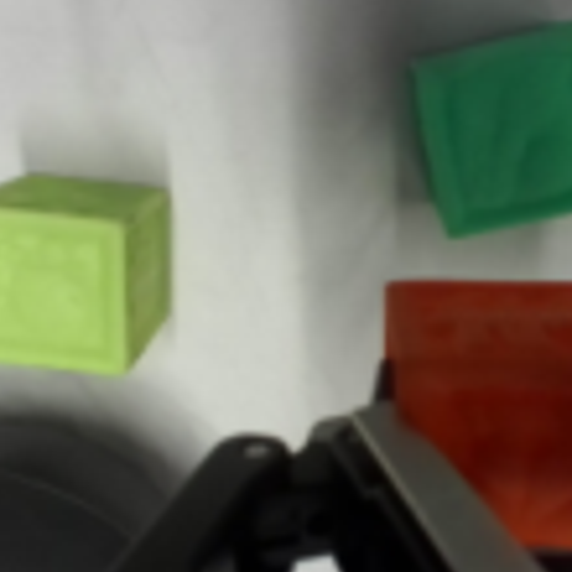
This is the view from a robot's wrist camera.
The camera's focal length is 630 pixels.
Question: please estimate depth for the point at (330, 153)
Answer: 9.4 in

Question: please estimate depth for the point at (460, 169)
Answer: 7.3 in

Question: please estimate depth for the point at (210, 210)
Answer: 9.9 in

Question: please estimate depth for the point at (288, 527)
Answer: 4.2 in

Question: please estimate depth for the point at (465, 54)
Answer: 7.0 in

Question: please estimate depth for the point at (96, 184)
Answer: 9.8 in

